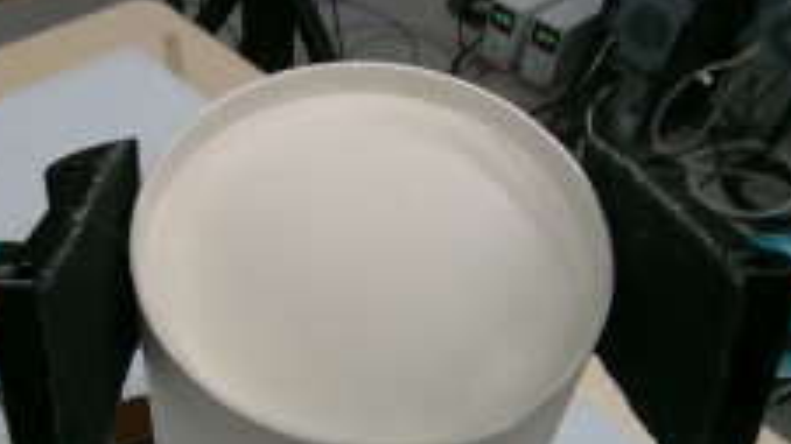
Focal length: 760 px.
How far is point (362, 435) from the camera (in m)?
0.079
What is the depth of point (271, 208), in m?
0.096
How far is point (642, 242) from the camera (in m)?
0.091
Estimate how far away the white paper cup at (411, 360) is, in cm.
8.5
